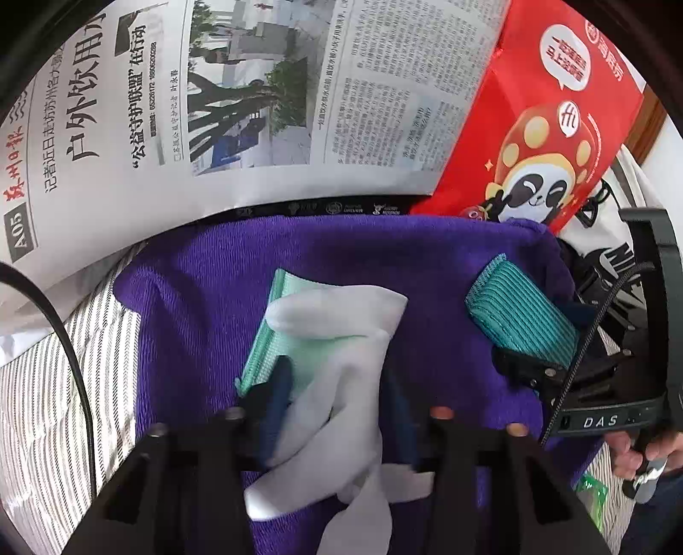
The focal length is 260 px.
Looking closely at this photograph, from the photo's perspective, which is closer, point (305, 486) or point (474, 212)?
point (305, 486)

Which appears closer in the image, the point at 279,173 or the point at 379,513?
the point at 379,513

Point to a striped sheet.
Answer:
(51, 384)

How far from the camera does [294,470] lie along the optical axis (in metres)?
0.085

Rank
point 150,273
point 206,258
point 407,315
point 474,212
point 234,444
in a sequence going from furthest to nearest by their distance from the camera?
point 474,212 → point 407,315 → point 206,258 → point 150,273 → point 234,444

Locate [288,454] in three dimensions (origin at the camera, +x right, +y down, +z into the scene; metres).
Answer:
(-0.019, 0.063, 0.090)

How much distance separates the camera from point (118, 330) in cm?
12.1

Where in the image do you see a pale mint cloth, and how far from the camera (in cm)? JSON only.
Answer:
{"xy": [295, 337], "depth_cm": 12.5}

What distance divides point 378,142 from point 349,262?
7.2 centimetres

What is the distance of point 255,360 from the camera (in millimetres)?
120

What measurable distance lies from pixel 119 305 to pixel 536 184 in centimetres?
33.3

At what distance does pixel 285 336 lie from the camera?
4.92 inches

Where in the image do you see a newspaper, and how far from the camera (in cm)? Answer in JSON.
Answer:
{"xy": [214, 86], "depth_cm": 7.5}

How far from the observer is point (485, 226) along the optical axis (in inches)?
7.04

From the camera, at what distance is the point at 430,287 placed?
0.555 ft

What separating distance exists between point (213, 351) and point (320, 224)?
8.9 cm

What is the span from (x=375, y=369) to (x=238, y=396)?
6.7 centimetres

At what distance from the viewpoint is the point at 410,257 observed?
6.61 inches

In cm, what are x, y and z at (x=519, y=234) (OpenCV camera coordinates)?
(16.5, -5.6, 19.1)

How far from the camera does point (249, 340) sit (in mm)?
129
